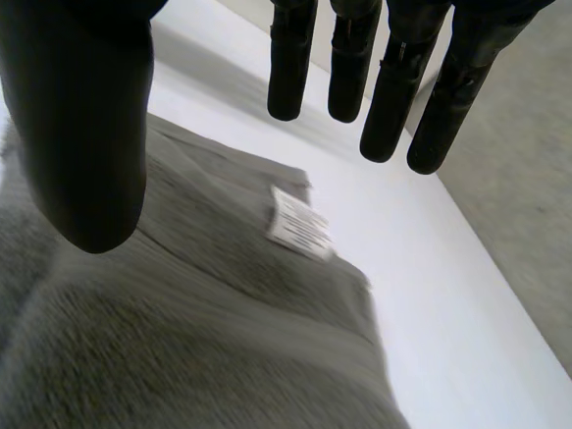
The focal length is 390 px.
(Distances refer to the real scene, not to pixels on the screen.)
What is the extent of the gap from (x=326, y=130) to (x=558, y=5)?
486 mm

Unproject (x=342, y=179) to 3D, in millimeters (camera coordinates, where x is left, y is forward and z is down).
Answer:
(-66, 452, -41)

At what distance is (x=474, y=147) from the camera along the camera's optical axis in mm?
696

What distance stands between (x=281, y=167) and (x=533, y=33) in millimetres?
586

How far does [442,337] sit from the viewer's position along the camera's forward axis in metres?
0.367

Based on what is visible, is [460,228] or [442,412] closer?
[442,412]

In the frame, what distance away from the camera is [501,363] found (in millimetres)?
409

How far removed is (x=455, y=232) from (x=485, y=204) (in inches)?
4.31

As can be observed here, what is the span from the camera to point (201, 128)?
0.334m

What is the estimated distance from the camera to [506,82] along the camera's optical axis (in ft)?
2.228

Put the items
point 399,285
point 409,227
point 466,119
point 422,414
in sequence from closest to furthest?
1. point 422,414
2. point 399,285
3. point 409,227
4. point 466,119

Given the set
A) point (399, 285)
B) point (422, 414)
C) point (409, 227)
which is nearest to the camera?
point (422, 414)

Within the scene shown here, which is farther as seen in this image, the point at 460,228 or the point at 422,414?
the point at 460,228

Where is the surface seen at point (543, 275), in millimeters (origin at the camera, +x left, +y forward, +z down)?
(-376, 561, 89)

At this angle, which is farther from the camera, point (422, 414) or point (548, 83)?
point (548, 83)

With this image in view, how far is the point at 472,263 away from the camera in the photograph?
0.550m

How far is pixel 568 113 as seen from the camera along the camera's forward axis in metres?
0.588

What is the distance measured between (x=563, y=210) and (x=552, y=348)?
19.8 cm

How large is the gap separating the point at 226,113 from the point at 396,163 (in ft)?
1.109

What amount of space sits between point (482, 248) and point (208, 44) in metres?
0.513

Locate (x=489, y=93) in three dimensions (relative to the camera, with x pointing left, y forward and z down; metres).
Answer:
(-0.371, 0.701, -0.221)

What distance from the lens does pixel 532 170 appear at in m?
0.608

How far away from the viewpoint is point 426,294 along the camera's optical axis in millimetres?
400
